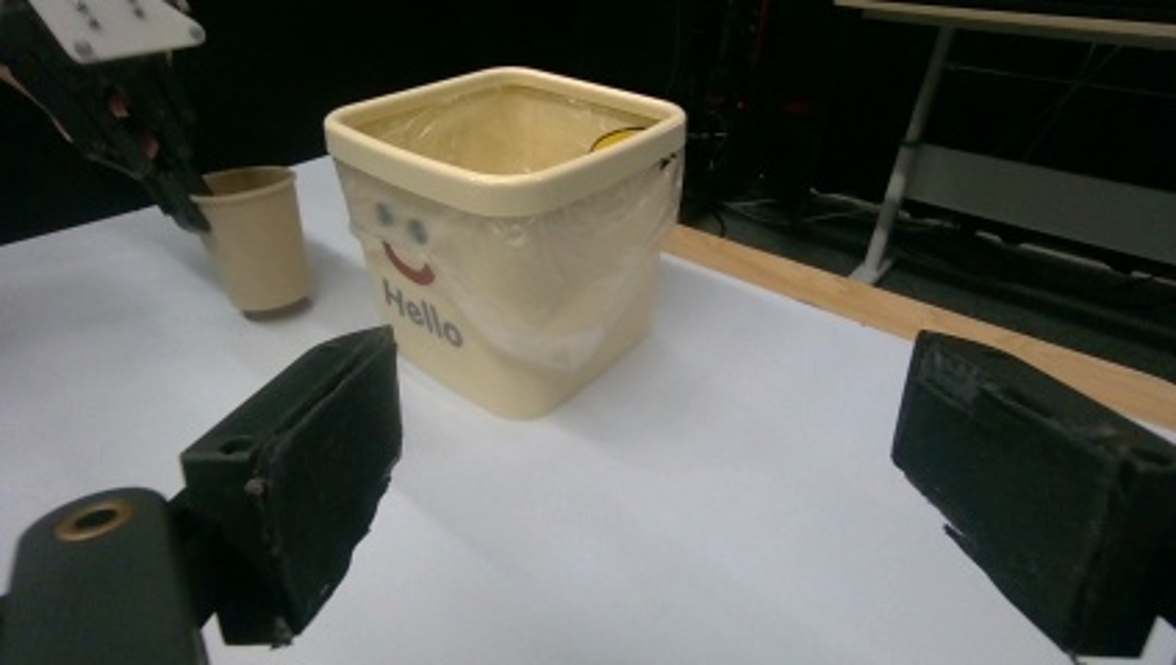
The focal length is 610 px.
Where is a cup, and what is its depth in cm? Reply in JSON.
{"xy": [256, 242], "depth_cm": 38.4}
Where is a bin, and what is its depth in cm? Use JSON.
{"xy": [511, 214], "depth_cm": 26.3}
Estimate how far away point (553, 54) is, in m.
1.237
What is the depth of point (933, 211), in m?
1.921
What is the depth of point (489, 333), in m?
0.307
